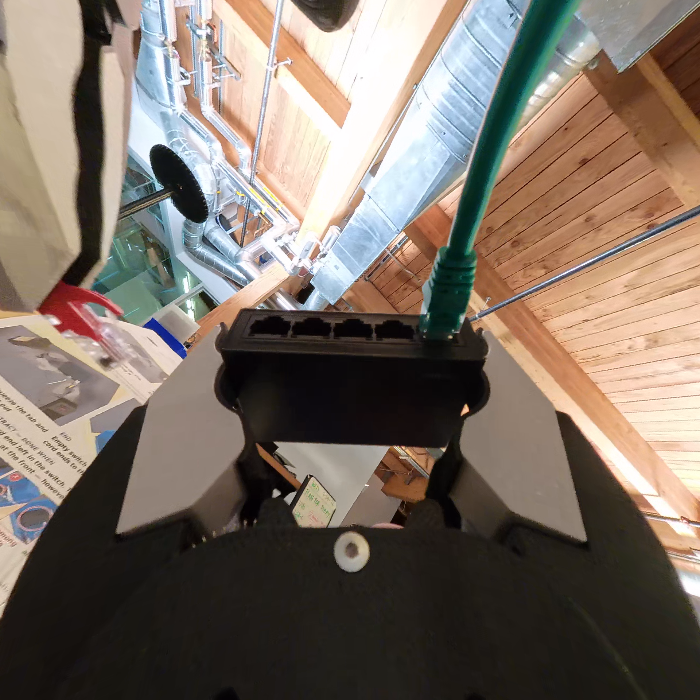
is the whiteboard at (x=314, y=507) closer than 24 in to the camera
no

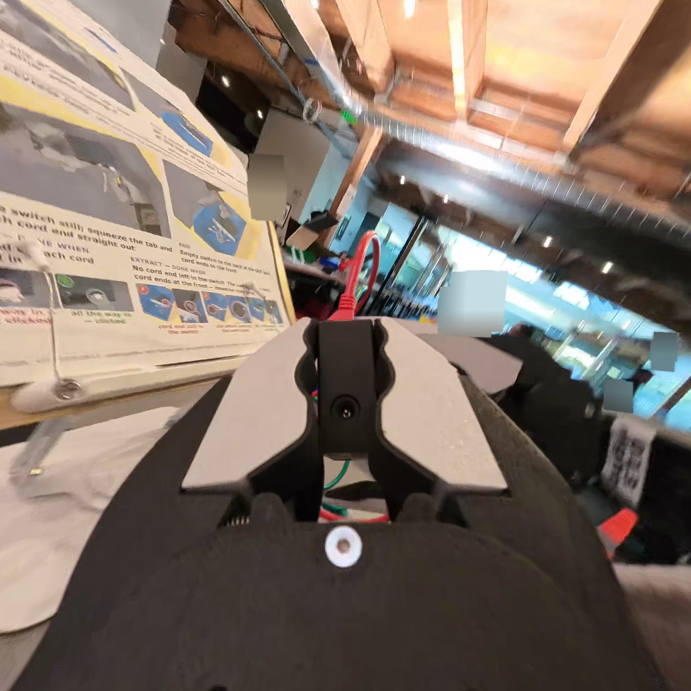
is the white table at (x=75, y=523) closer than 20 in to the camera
yes

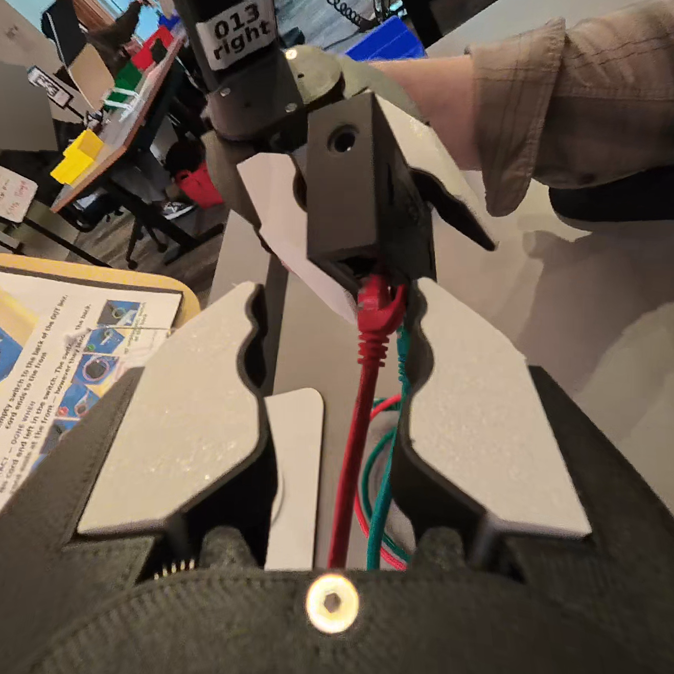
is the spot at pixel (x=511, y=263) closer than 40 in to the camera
yes

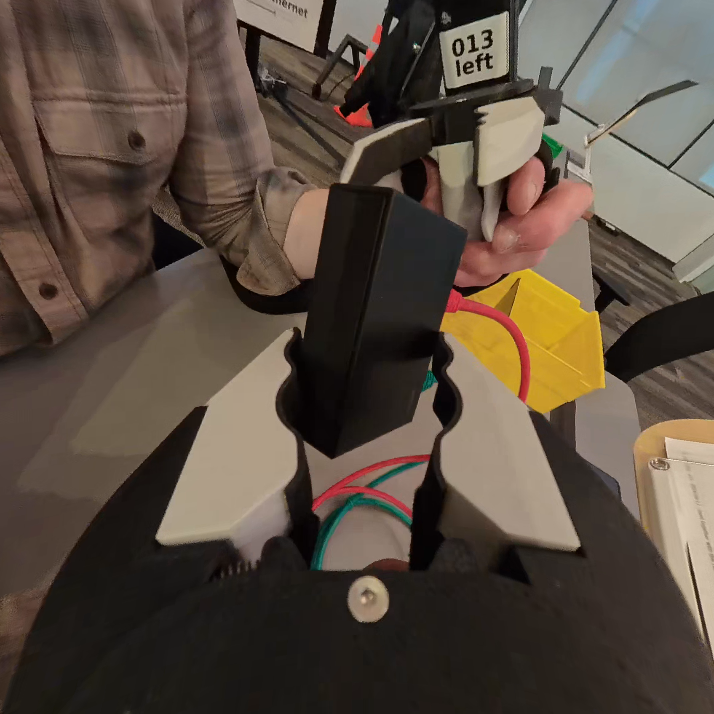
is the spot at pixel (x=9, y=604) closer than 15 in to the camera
yes

